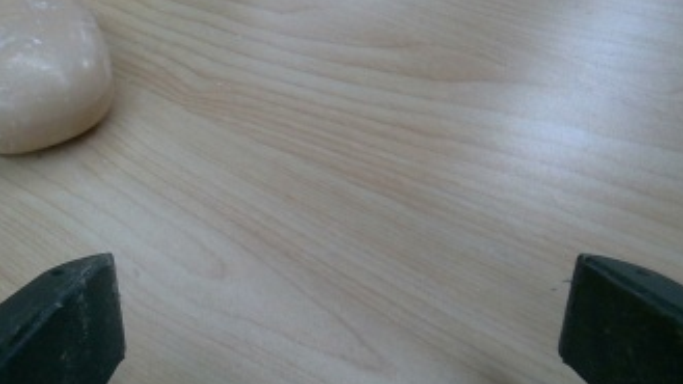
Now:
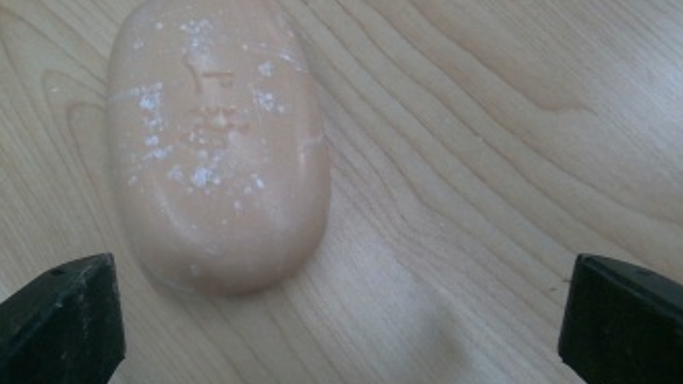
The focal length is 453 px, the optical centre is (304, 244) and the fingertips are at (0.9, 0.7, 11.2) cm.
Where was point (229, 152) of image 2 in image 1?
[10, 29]
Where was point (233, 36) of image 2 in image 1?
out of view
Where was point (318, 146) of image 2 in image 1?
[93, 30]
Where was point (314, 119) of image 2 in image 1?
[84, 13]
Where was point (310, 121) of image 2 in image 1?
[80, 13]
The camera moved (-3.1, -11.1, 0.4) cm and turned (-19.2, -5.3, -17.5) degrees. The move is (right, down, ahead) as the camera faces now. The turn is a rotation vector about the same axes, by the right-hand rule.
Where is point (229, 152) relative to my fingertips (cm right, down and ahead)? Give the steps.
Same point in image 1: (10, 29)
Lens distortion: small
Without the rotation = (10, 29) rotated by (19.2, 5.3, 17.5) degrees = (110, -283)
Disparity in y = -283 - 152 = -435 px
Pixels from centre = -283 - 244 = -527 px
Depth = (focal length · move down - pixels from centre · move ahead) / disparity = (453 · (-11.1) - (-527) · 0.4) / (-435) = (-5028.3 - (-210.8)) / (-435) = -4817.5 / (-435) = 11.1 cm
Right of the camera = (x - centre x) · depth / focal length = (229 - 304) · 11.1 / 453 = -1.8 cm
Down from the camera = (y - centre y) · depth / focal length = (152 - 244) · 11.1 / 453 = -2.3 cm
From the fingertips = (right, down, depth) - fingertips = (-1.8, -2.3, 11.1) - (0.9, 0.7, 11.2) = (-2.7, -3.0, -0.1) cm
Between the fingers? no
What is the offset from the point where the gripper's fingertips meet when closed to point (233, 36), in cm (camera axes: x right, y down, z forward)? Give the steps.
Same point in image 1: out of view, so can't triangulate
Depth ≈ 11.9 cm
Right of the camera = (x - centre x) · depth / focal length = (233 - 304) · 11.9 / 453 = -1.9 cm
Down from the camera = (y - centre y) · depth / focal length = (36 - 244) · 11.9 / 453 = -5.5 cm
From the fingertips = (right, down, depth) - fingertips = (-1.9, -5.5, 11.9) - (0.9, 0.7, 11.2) = (-2.8, -6.2, 0.7) cm
Between the fingers? no
